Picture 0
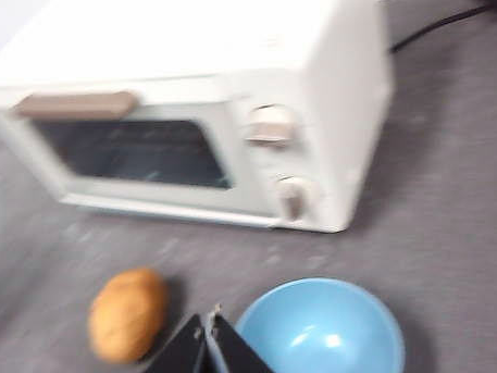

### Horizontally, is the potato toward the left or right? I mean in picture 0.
left

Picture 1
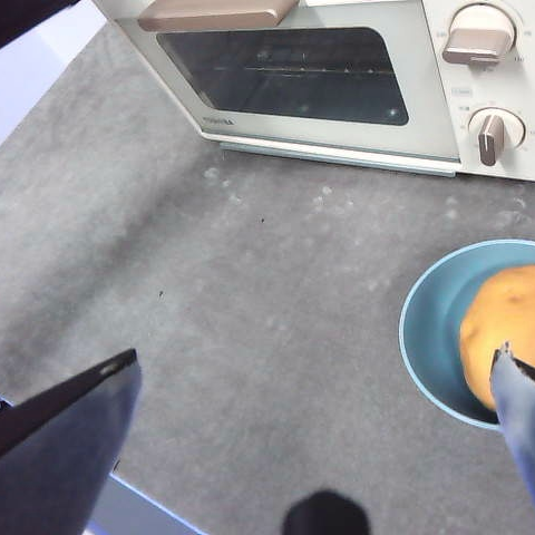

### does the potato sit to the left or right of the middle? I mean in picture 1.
right

